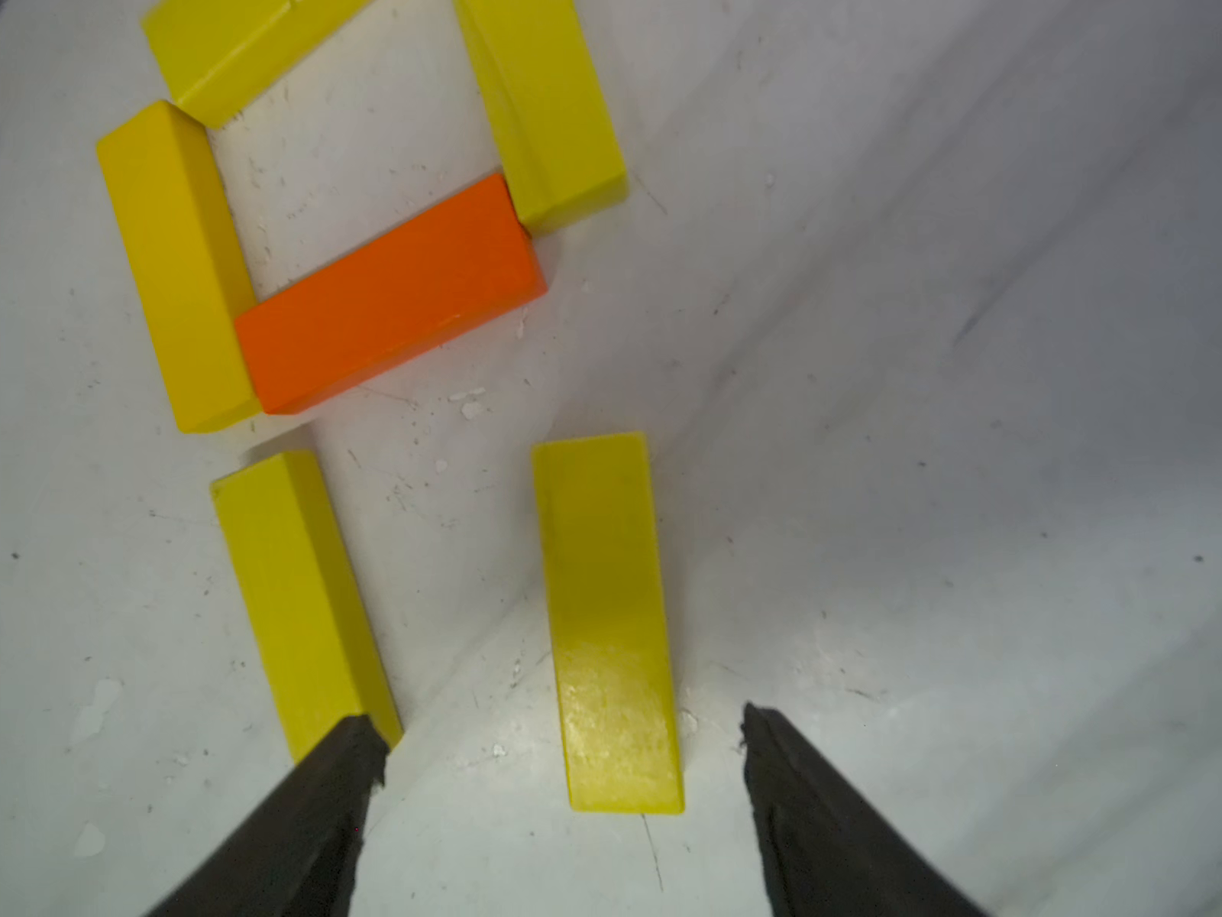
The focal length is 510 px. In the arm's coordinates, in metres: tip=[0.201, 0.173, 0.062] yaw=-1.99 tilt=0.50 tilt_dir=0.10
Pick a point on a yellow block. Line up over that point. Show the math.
Yellow block: pixel (590, 475)
Where the gripper would land: (594, 663)
Error right in the picture ≈ -0.001 m
Error up in the picture ≈ 0.044 m
Picture right, in the arm's axes = (cos(yaw), sin(yaw)) = (cos(-1.99), sin(-1.99)) = (-0.407, -0.913)
Picture up, in the arm's axes = (-sin(yaw), cos(yaw)) = (0.913, -0.407)
Move = error right · picture right + error up · picture up = -0.001 · (-0.407, -0.913) + 0.044 · (0.913, -0.407) = (0.041, -0.017) m
Goal = tip + move = (0.201, 0.173) + (0.041, -0.017) = (0.242, 0.156) m
Distance to move = √(0.041² + (-0.017)²) = 0.044 m
Lined up before moving (within 0.02 m)? 0.044 ≥ 0.02, so no
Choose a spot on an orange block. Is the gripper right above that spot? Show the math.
Orange block: pixel (453, 269)
Where the gripper would land: (594, 663)
Error right in the picture ≈ -0.038 m
Error up in the picture ≈ 0.093 m
Picture right, in the arm's axes = (cos(yaw), sin(yaw)) = (cos(-1.99), sin(-1.99)) = (-0.407, -0.913)
Picture up, in the arm's axes = (-sin(yaw), cos(yaw)) = (0.913, -0.407)
Move = error right · picture right + error up · picture up = -0.038 · (-0.407, -0.913) + 0.093 · (0.913, -0.407) = (0.100, -0.003) m
Goal = tip + move = (0.201, 0.173) + (0.100, -0.003) = (0.301, 0.170) m
Distance to move = √(0.100² + (-0.003)²) = 0.100 m
Lined up (within 0.02 m)? 0.100 ≥ 0.02, so no
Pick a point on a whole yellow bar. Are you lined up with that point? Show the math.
Whole yellow bar: pixel (224, 46)
Where the gripper would land: (594, 663)
Error right in the picture ≈ -0.111 m
Error up in the picture ≈ 0.158 m
Picture right, in the arm's axes = (cos(yaw), sin(yaw)) = (cos(-1.99), sin(-1.99)) = (-0.407, -0.913)
Picture up, in the arm's axes = (-sin(yaw), cos(yaw)) = (0.913, -0.407)
Move = error right · picture right + error up · picture up = -0.111 · (-0.407, -0.913) + 0.158 · (0.913, -0.407) = (0.189, 0.037) m
Goal = tip + move = (0.201, 0.173) + (0.189, 0.037) = (0.390, 0.210) m
Distance to move = √(0.189² + 0.037²) = 0.193 m
Lined up (within 0.02 m)? 0.193 ≥ 0.02, so no
